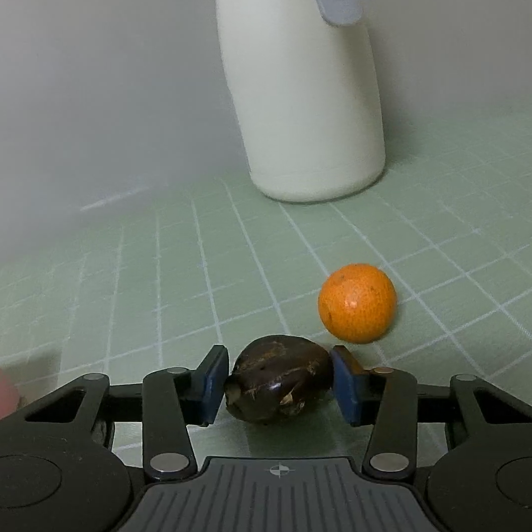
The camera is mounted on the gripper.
Need depth of the small orange from the camera.
Answer:
164 millimeters
how wide would u say the small orange is
Answer:
38 millimeters
